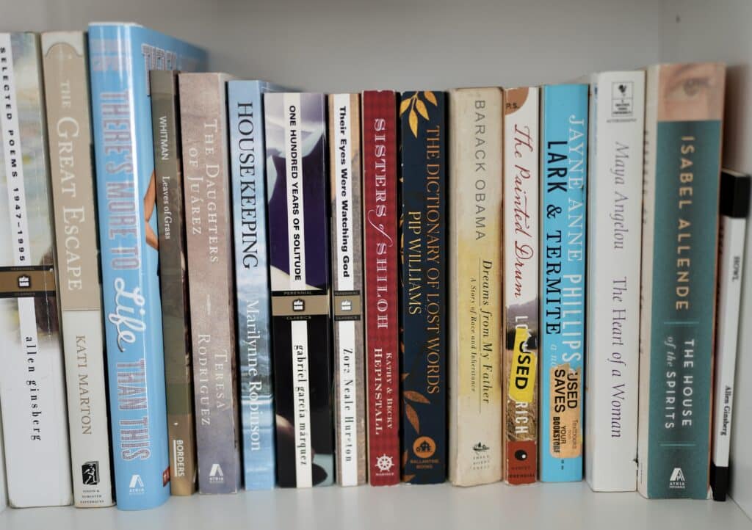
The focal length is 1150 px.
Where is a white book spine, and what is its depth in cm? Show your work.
Location: (615, 279)
Edges: (609, 489), (618, 71)
Size in the image = √((618 - 609)² + (489 - 71)²) = 418 px
Real size ≈ 20.2 cm
Distance = focal length × real size / size in the image = 1150 × 20.2 / 418 = 55.6 cm
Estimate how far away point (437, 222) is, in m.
0.56
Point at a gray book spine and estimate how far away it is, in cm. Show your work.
Location: (209, 278)
Edges: (203, 73), (221, 492)
Size in the image = √((221 - 203)² + (492 - 73)²) = 419 px
Real size ≈ 20.3 cm
Distance = focal length × real size / size in the image = 1150 × 20.3 / 419 = 55.7 cm
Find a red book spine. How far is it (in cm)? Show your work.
Location: (382, 285)
Edges: (380, 93), (385, 484)
Size in the image = √((385 - 380)² + (484 - 93)²) = 391 px
Real size ≈ 19.3 cm
Distance = focal length × real size / size in the image = 1150 × 19.3 / 391 = 56.8 cm
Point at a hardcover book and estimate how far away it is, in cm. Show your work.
Location: (134, 249)
Edges: (126, 27), (137, 508)
Size in the image = √((137 - 126)² + (508 - 27)²) = 481 px
Real size ≈ 22.8 cm
Distance = focal length × real size / size in the image = 1150 × 22.8 / 481 = 54.5 cm
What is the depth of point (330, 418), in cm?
57.5
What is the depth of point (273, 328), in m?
0.57
